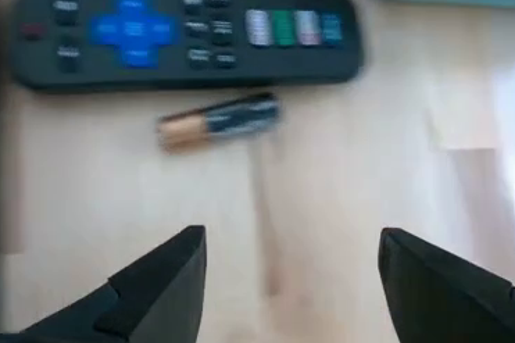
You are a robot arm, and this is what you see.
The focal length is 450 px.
Which edge of the photo, left or right, is the black remote farther from?
Right.

Suppose the Duracell battery at column 242, row 117 and the black remote swapped spots. In the image, which side of the Duracell battery at column 242, row 117 would the black remote then be on: left or right?
Right.

Suppose the image is rotated 180 degrees. Which of the black remote or the Duracell battery at column 242, row 117 would end up nearer the bottom edge?
The black remote.

